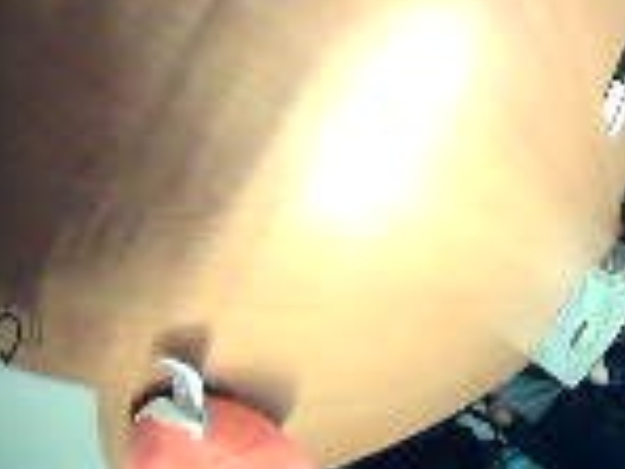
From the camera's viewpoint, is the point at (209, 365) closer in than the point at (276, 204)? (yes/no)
no
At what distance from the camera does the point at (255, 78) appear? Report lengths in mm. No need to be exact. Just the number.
121
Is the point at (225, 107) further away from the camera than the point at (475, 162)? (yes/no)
no
